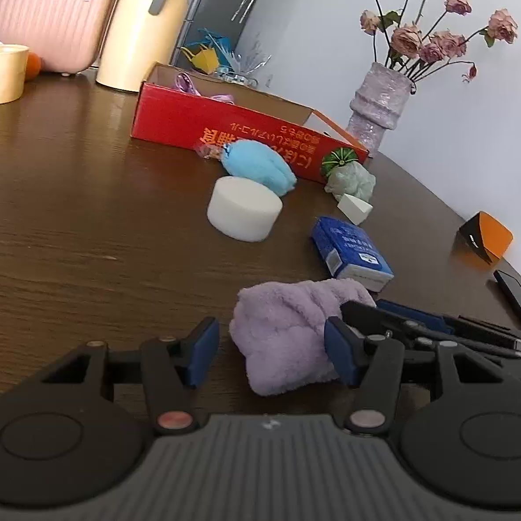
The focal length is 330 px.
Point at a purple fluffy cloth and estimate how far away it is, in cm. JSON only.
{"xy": [278, 320], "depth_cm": 15.0}
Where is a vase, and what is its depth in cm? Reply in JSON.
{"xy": [379, 101], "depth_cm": 72.2}
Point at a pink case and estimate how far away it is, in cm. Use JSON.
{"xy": [53, 6], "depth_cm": 37.7}
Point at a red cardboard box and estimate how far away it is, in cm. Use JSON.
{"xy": [173, 117], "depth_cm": 34.7}
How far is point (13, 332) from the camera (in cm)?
12.0
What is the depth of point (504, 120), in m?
0.616
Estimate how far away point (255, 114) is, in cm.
37.0
